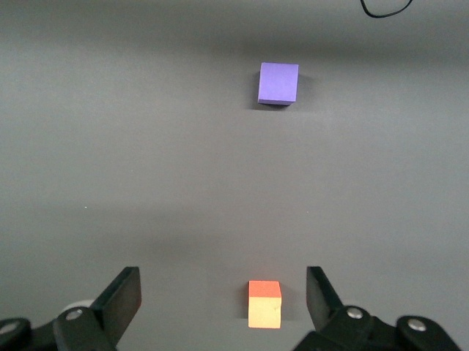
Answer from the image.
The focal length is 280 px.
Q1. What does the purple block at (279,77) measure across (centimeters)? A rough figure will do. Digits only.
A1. 6

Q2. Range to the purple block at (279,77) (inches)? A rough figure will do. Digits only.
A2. 18

